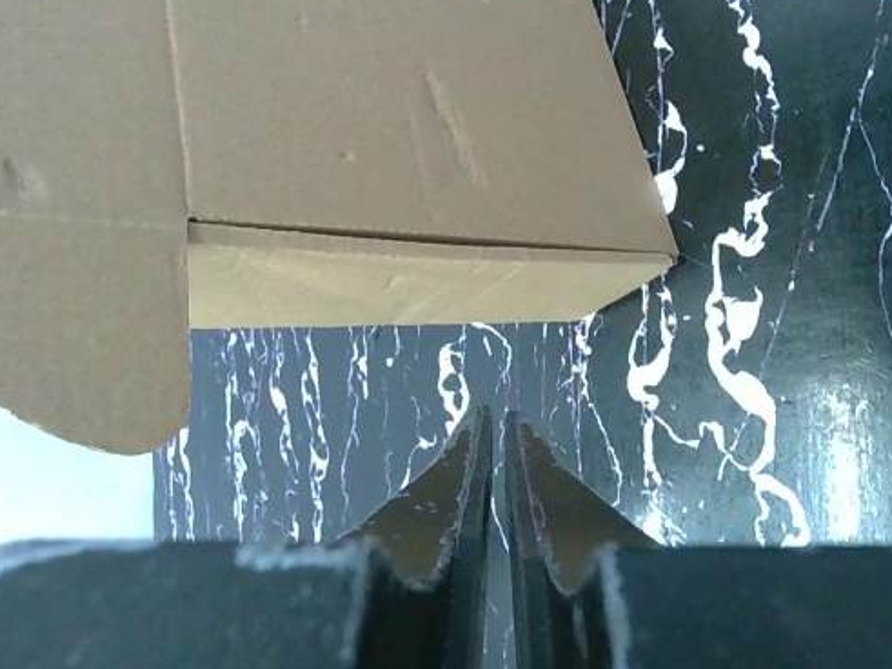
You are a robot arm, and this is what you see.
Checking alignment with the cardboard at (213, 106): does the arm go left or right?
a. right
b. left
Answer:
b
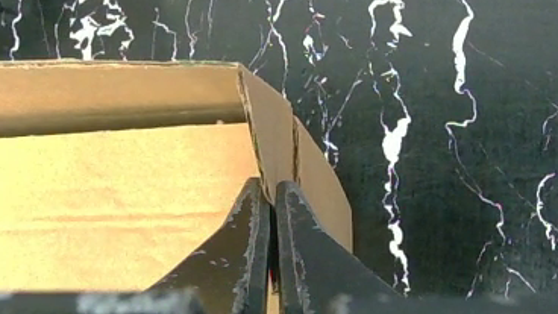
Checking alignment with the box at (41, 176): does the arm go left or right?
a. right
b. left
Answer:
b
